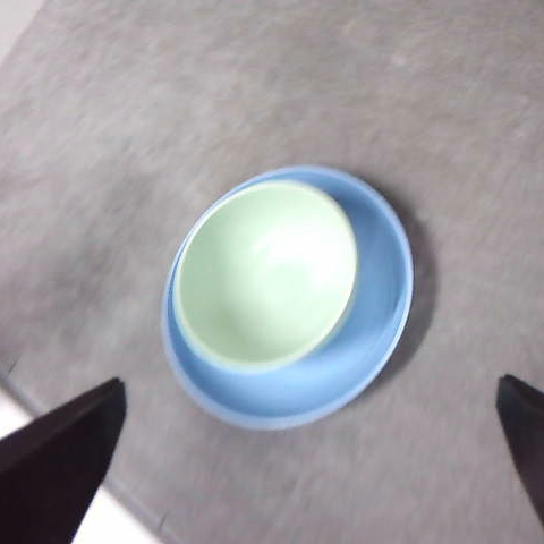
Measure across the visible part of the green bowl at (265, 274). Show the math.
True span ≈ 13.0 cm
Edges: (265, 183), (265, 370)
Span in pixels = 370 − 183 = 187 px
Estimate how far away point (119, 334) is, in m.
0.444
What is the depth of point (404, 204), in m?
0.383
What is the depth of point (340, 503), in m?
0.331
